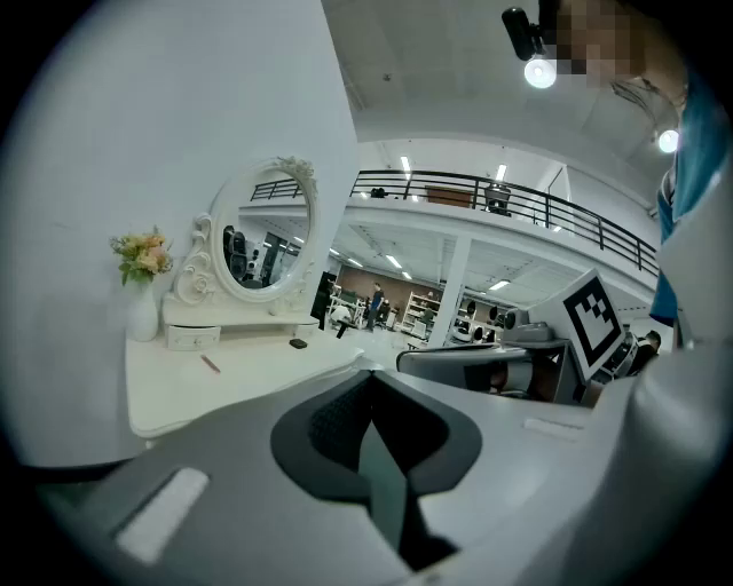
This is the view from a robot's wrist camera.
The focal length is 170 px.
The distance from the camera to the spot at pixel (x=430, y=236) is 3.06 meters.
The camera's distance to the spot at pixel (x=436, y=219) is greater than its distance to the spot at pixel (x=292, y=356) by 1.98 meters.
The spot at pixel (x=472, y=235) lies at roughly 2.37 meters from the camera.
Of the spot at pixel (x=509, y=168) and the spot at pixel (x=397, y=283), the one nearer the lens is the spot at pixel (x=509, y=168).
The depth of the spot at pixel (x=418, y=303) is 5.79 meters.
